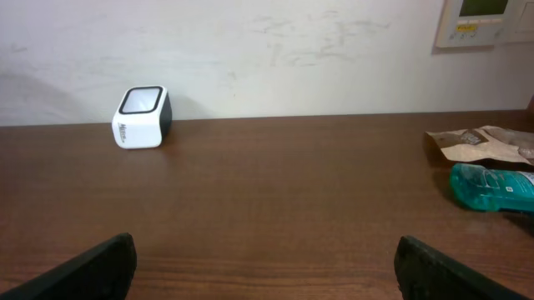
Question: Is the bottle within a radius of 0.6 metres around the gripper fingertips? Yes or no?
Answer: yes

